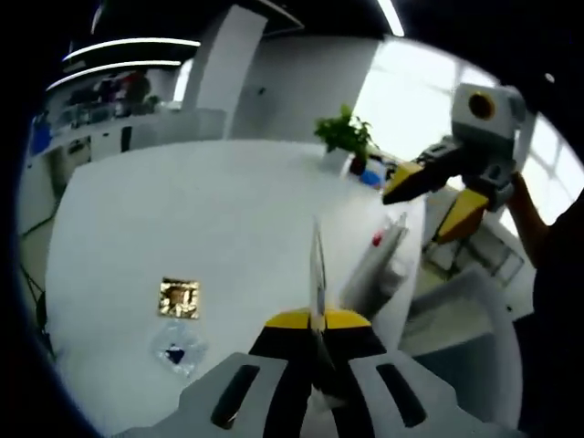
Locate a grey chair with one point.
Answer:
(456, 310)

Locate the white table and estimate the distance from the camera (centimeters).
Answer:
[182, 201], 39.8 centimeters

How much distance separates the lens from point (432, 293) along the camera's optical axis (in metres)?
0.317

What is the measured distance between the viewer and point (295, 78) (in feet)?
7.368

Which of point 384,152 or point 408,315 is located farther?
point 384,152

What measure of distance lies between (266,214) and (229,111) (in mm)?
2603

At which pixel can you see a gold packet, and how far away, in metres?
[179,298], 0.212 metres

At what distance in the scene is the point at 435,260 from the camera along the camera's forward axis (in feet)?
5.864

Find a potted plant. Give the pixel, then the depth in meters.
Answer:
(347, 137), 0.978 meters

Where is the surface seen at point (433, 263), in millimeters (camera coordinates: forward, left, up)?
(1793, -1362, -425)

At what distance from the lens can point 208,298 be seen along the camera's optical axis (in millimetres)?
234

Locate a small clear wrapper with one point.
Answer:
(176, 350)

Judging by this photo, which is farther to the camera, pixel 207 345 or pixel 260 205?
pixel 260 205

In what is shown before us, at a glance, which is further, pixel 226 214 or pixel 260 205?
pixel 260 205

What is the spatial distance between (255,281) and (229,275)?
43 mm

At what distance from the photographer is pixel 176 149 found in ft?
2.295

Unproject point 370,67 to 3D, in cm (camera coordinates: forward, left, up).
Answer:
(177.4, -77.6, 200.7)

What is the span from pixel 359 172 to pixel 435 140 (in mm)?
1513

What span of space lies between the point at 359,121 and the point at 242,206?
3.043 ft

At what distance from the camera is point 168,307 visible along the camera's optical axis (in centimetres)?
19.3

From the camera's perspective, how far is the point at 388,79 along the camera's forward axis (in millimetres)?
1752

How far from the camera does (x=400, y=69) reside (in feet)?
5.316
